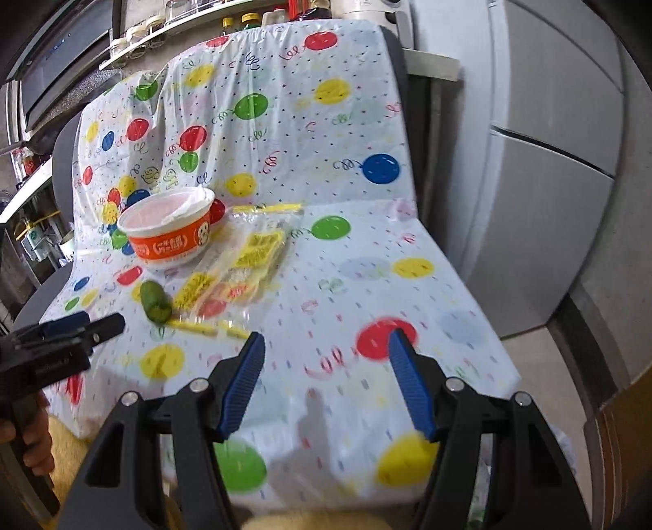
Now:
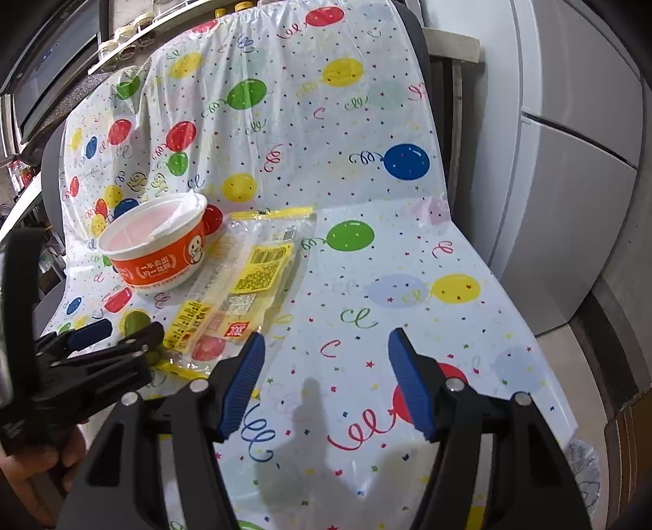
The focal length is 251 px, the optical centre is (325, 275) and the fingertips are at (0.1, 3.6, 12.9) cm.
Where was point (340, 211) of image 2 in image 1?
[324, 208]
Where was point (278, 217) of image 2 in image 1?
[272, 211]
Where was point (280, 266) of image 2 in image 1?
[272, 248]
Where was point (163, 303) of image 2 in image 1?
[172, 277]
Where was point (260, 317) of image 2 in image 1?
[255, 284]
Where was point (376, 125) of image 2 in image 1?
[357, 137]
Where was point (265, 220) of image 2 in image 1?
[261, 213]
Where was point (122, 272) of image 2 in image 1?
[139, 248]
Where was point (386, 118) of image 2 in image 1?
[366, 132]
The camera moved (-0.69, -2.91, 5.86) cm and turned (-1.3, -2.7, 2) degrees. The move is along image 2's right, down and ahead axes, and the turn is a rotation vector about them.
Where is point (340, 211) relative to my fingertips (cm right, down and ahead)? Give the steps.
Match in image 1: (324, 208)
Lens distortion: small
Without the rotation = (324, 208) rotated by (1.3, 2.7, -2) degrees = (333, 202)
Shift in y = 202 - 211 = -9 px, too small to triangulate
Depth by eye ≈ 29.1 cm
Right of the camera = (x - centre x) · depth / focal length = (340 - 325) · 29.1 / 251 = 1.7 cm
Down from the camera = (y - centre y) · depth / focal length = (211 - 275) · 29.1 / 251 = -7.4 cm
From the fingertips = (right, down, depth) - fingertips = (1.7, -7.4, 29.1) - (0.1, 3.6, 12.9) = (1.6, -11.0, 16.2) cm
Between the fingers? no
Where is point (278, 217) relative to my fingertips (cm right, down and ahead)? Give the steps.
Match in image 1: (272, 211)
Lens distortion: too large to triangulate
Depth by eye ≈ 29.9 cm
Right of the camera ≈ -5.8 cm
Down from the camera ≈ -7.1 cm
From the fingertips = (right, down, depth) - fingertips = (-5.8, -7.1, 29.9) - (0.1, 3.6, 12.9) = (-5.9, -10.7, 17.0) cm
Between the fingers? no
